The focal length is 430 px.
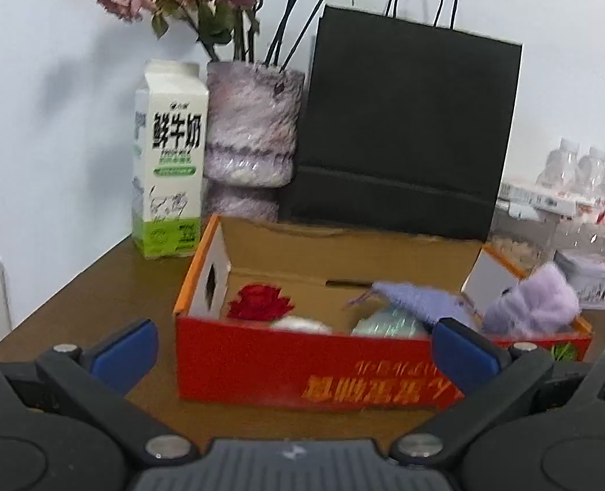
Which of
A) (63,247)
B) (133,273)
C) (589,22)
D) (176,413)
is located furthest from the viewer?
(63,247)

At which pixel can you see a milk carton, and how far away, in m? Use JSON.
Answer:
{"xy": [168, 172], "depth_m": 0.469}

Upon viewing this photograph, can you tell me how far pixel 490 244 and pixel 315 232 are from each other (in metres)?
0.244

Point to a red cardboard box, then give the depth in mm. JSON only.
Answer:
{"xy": [297, 367], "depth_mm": 270}

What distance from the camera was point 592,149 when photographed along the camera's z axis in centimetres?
55.9

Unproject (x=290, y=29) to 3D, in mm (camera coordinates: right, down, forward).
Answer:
(-15, -300, 545)

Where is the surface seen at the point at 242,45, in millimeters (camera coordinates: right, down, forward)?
(-69, -230, 455)

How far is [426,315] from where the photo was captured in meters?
0.299

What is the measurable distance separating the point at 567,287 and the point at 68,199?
0.721 m

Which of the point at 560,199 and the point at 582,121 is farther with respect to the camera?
the point at 582,121

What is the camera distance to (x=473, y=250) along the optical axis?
499 mm

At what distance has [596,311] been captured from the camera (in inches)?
19.98

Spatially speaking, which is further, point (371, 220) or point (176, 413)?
point (371, 220)

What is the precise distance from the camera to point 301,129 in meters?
0.514

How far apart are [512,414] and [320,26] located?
484 mm

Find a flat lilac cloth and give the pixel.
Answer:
(419, 300)

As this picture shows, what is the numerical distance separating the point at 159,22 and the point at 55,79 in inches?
12.42

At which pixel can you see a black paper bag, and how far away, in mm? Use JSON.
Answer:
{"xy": [404, 132], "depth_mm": 488}

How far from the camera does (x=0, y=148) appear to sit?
2.075 feet

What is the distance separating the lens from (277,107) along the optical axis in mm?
483

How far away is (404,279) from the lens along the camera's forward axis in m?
0.506
